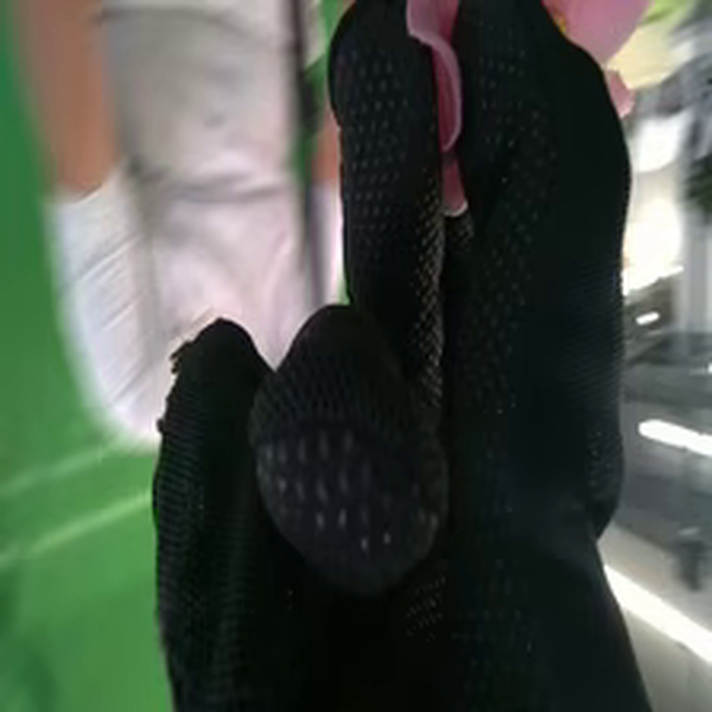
Input: So how far away from us is the spot at pixel (x=325, y=154) in this picture? In centimeters, please. Reply in plain English.
Output: Maybe 66.2 cm.
Input: So how far away from us is the spot at pixel (x=281, y=262) in this picture? In centimeters, please. Reply in plain English.
Output: Maybe 65.6 cm.
Input: So how far away from us is the spot at pixel (x=274, y=325) in this picture? In centimeters, please. Reply in plain English.
Output: Maybe 66.3 cm.
Input: So how far away from us is the spot at pixel (x=274, y=316) in this picture? In centimeters, please. Reply in plain English.
Output: Maybe 66.1 cm.
